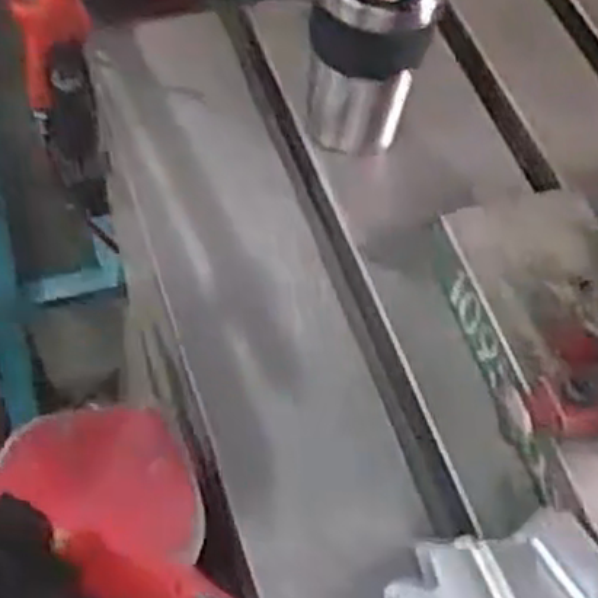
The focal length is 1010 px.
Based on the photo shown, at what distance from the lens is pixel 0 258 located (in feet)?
3.42

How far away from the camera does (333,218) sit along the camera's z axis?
27.88 inches

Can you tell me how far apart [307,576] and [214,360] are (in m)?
0.15

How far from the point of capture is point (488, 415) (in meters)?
0.65

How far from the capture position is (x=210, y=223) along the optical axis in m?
0.77

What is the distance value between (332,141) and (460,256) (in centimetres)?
13.7

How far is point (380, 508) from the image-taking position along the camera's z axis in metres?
0.61

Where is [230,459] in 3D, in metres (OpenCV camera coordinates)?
(-0.043, 0.101, 0.635)

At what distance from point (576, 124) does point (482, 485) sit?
0.31 m

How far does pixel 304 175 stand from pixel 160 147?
0.390 ft

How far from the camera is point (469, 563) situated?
0.58 metres

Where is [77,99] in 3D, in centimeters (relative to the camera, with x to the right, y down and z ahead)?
(-17.2, -15.5, 77.9)

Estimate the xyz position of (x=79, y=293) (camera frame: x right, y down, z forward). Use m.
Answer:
(-0.238, -0.006, 1.081)

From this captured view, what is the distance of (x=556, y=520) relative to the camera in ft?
1.89

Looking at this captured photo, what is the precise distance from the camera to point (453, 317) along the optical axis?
67.8cm

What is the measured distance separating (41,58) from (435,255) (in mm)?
339

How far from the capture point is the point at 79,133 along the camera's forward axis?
806mm
